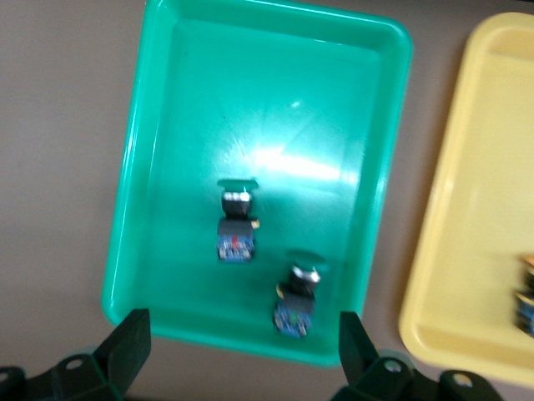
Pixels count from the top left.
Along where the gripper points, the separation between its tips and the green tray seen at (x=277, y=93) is 17.8 cm.
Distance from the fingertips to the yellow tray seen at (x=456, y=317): 27.2 cm.
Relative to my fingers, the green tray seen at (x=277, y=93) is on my right.
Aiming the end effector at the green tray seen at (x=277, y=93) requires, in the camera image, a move up.
